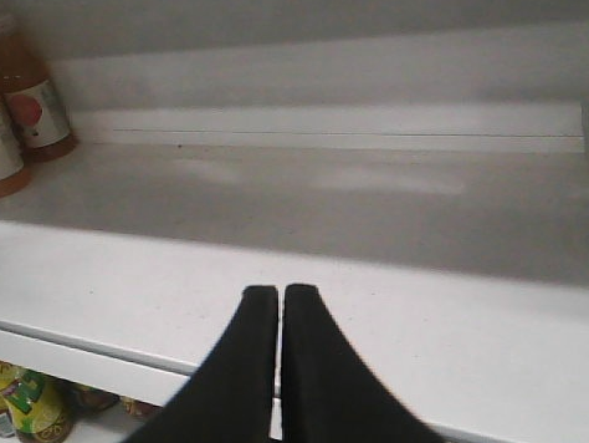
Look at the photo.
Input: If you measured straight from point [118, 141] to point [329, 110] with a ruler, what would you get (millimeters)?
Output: ~346 millimeters
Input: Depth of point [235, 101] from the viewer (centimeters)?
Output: ~72.6 centimeters
